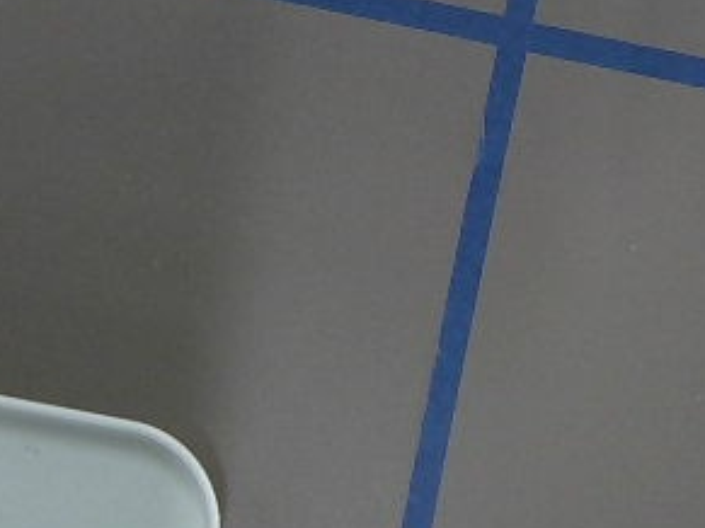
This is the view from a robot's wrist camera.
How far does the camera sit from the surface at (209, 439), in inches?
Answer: 14.8 in
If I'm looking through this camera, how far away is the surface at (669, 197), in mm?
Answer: 371 mm
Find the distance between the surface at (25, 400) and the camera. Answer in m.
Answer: 0.369 m
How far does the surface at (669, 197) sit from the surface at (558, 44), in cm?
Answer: 6.4 cm
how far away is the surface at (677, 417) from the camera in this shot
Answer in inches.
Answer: 14.8 in
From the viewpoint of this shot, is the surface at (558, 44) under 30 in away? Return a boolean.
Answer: true
